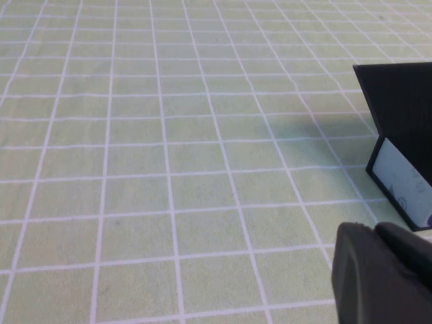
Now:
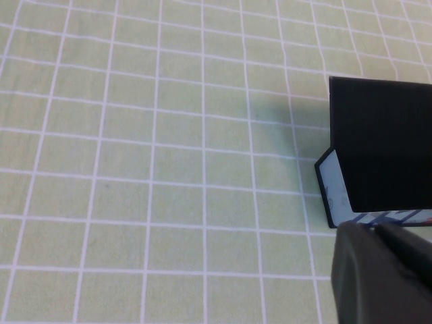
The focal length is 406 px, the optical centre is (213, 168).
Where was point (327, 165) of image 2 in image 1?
[382, 160]
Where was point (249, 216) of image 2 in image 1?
[305, 232]
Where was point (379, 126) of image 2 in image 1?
[427, 105]
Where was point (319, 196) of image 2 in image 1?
[384, 199]
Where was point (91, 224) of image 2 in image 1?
[101, 267]
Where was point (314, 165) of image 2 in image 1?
[366, 170]
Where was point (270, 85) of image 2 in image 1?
[287, 108]
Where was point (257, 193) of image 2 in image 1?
[307, 206]
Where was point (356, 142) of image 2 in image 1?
[408, 125]
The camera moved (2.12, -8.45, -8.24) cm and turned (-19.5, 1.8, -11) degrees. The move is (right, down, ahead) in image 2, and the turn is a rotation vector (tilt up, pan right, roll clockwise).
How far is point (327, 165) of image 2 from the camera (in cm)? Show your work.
Same point in image 1: (382, 160)
Lens distortion: small
Without the rotation = (382, 160) rotated by (19.5, -1.8, 11) degrees = (388, 51)
Disparity in y = 51 - 165 = -114 px
Pixels from centre = 51 - 168 = -117 px
Depth = (focal length · move down - pixels from centre · move ahead) / disparity = (406 · (-8.45) - (-117) · (-8.24)) / (-114) = (-3430.7 - 964.08) / (-114) = -4394.78 / (-114) = 38.6 cm
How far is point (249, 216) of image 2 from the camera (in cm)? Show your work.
Same point in image 1: (305, 232)
Lens distortion: small
Without the rotation = (305, 232) rotated by (19.5, -1.8, 11) degrees = (291, 109)
Disparity in y = 109 - 216 = -107 px
Pixels from centre = 109 - 168 = -59 px
Depth = (focal length · move down - pixels from centre · move ahead) / disparity = (406 · (-8.45) - (-59) · (-8.24)) / (-107) = (-3430.7 - 486.16) / (-107) = -3916.86 / (-107) = 36.6 cm
